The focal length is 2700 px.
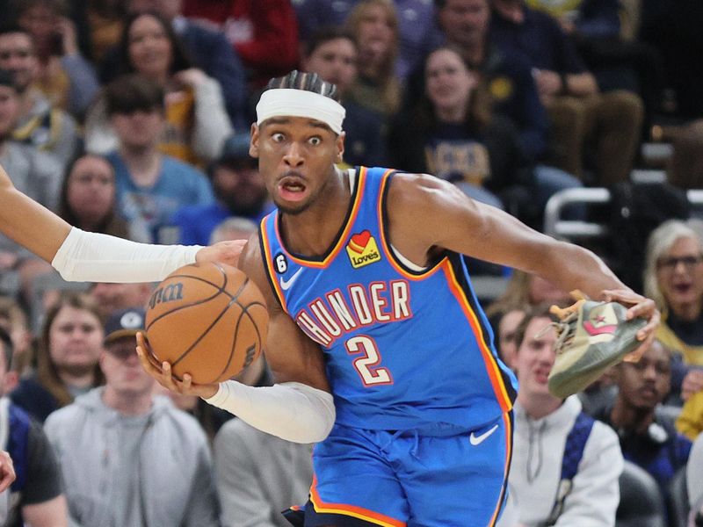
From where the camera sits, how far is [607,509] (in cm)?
1128

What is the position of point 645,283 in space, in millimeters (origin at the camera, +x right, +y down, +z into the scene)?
(1650, 111, 15156)

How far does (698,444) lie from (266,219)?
2.86 m

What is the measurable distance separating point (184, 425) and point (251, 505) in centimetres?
54

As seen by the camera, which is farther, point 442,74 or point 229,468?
point 442,74

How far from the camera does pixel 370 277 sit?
8719 millimetres

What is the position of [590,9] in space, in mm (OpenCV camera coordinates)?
(1831, -1945, 20641)

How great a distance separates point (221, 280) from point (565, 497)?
11.8ft

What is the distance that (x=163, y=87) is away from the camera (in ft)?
52.5

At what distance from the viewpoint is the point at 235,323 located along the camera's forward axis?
813 cm

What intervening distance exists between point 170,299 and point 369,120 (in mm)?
8699

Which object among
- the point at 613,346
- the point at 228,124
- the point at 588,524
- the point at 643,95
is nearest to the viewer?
the point at 613,346

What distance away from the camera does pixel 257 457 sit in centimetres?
1168

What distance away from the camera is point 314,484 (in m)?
9.17

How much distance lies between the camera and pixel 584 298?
815 centimetres

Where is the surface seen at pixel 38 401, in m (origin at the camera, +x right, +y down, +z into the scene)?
(-1.47, 0.65, 12.65)

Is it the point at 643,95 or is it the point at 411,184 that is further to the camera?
the point at 643,95

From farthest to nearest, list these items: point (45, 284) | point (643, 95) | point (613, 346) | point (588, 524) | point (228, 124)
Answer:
point (643, 95) → point (228, 124) → point (45, 284) → point (588, 524) → point (613, 346)

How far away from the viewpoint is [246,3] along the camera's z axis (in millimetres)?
18250

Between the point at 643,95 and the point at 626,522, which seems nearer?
the point at 626,522

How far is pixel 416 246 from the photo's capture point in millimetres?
8703

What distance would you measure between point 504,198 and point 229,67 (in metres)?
2.06

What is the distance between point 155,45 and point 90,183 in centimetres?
202
